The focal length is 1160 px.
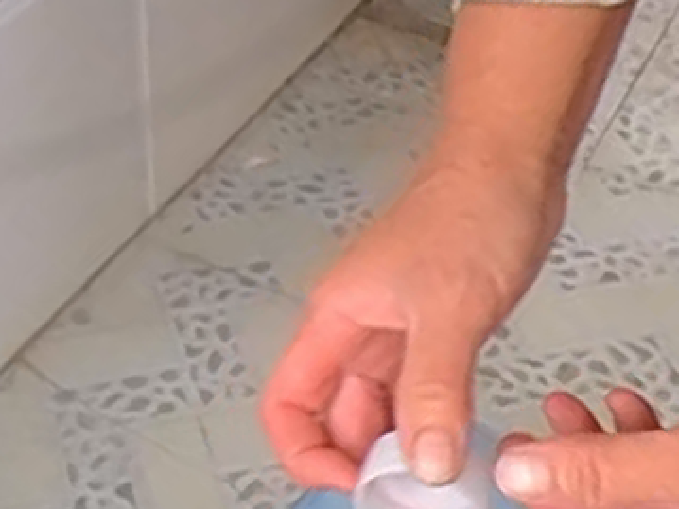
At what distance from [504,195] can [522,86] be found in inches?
1.44

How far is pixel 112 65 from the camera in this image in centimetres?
87.1

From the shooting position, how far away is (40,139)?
0.826m

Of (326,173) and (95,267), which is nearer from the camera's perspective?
(95,267)

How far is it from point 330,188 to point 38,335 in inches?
12.33

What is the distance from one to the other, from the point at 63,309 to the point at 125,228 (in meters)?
0.101

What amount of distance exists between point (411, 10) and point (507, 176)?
0.970 metres

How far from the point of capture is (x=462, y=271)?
0.358 m

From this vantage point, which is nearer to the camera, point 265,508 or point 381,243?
point 381,243

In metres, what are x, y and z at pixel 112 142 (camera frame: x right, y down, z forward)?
(-0.180, -0.089, 0.913)

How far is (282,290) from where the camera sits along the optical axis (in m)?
0.944

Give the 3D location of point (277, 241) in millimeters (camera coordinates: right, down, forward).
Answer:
(-54, -11, 997)

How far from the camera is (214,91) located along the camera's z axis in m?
1.072

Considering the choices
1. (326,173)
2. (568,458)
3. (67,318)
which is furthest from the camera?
(326,173)

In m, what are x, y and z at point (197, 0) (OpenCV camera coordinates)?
(-0.119, -0.211, 0.974)

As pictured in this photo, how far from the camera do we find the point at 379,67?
1220 millimetres

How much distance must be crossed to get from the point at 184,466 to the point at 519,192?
480mm

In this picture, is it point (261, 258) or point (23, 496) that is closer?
point (23, 496)

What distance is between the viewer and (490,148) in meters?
0.378

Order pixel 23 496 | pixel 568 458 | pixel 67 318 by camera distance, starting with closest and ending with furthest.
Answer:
pixel 568 458, pixel 23 496, pixel 67 318

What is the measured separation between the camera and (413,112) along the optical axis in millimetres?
1150

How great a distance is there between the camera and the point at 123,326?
2.965 feet

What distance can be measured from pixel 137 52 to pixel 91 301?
20.1 cm
